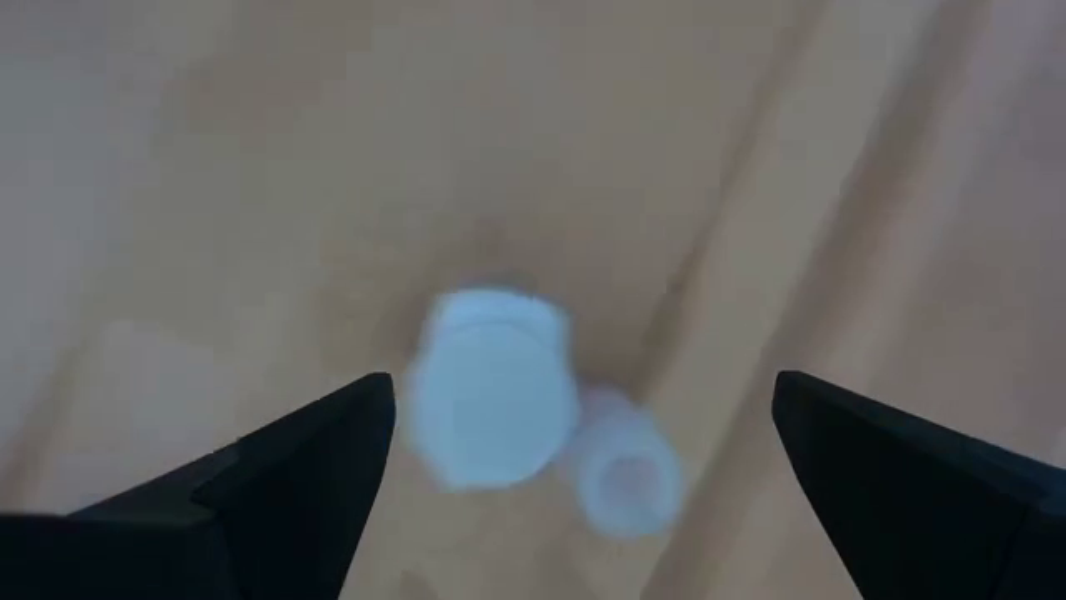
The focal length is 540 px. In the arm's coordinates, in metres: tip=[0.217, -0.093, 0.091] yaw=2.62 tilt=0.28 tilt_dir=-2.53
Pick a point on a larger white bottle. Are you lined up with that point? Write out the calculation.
Larger white bottle: at (488, 409)
Going straight down, the gripper lands at: (574, 381)
Error right in the image ≈ -0.019 m
Error up in the image ≈ -0.005 m
Image right, in the arm's axes = (cos(yaw), sin(yaw)) = (cos(2.62), sin(2.62)) = (-0.867, 0.498)
Image up, in the arm's axes = (-sin(yaw), cos(yaw)) = (-0.498, -0.867)
Move = error right * image right + error up * image up = -0.019 * (-0.867, 0.498) + (-0.005) * (-0.498, -0.867) = (0.019, -0.005) m
New position = tip + move = (0.217, -0.093) + (0.019, -0.005) = (0.236, -0.098) m
Distance to move = sqrt(0.019^2 + (-0.005)^2) = 0.01965 m
Lined up (within 0.02 m)? 0.01965 < 0.02, so yes
